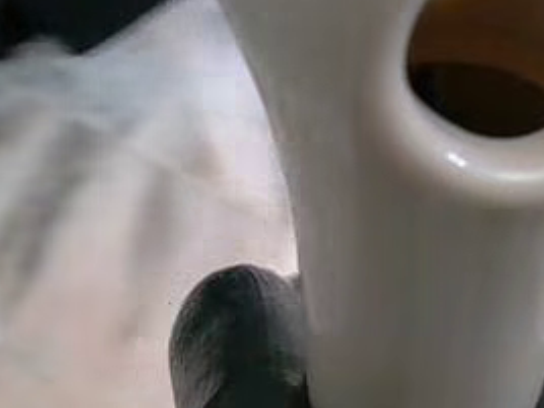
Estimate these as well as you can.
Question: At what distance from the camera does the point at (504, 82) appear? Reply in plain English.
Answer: I'd say 64 mm.

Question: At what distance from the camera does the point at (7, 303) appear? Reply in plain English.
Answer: I'd say 1038 mm.

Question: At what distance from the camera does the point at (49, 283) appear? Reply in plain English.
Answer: I'd say 1024 mm.

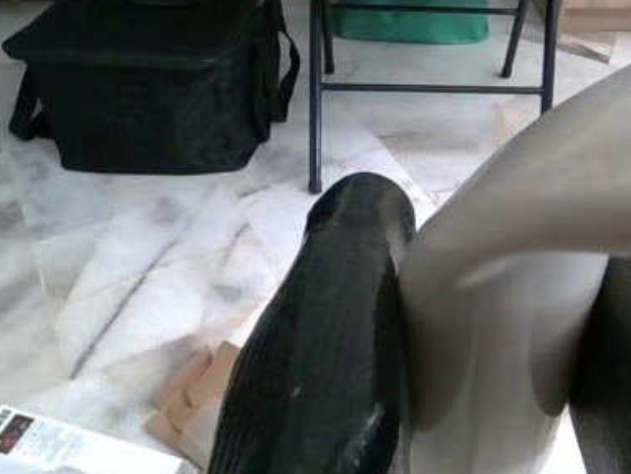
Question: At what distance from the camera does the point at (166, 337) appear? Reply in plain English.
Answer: I'd say 954 mm.

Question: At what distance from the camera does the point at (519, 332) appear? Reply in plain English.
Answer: I'd say 66 mm.

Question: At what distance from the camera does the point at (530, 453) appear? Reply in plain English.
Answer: I'd say 90 mm.

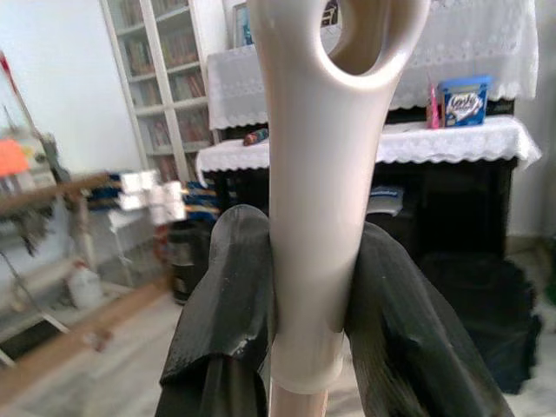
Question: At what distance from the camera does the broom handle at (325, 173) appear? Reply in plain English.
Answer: I'd say 66 mm.

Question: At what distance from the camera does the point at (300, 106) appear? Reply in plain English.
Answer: I'd say 61 mm.

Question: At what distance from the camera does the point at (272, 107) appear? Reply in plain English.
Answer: I'd say 65 mm.

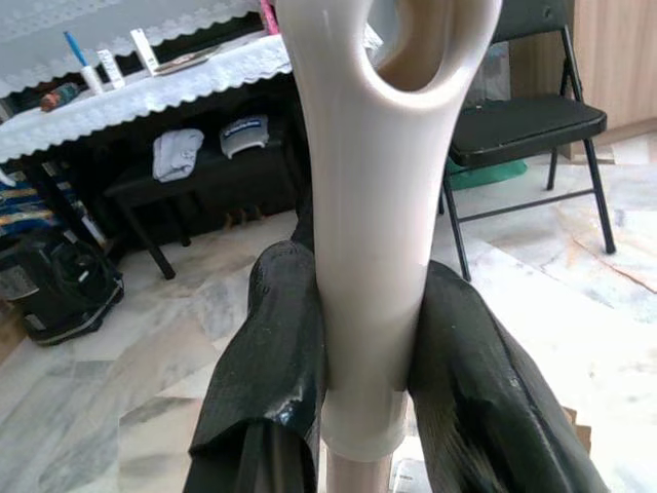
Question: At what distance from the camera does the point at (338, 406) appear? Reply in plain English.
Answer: I'd say 91 mm.

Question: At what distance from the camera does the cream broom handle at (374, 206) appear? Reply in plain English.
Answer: I'd say 63 mm.

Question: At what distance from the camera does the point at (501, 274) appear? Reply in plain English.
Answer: I'd say 1183 mm.

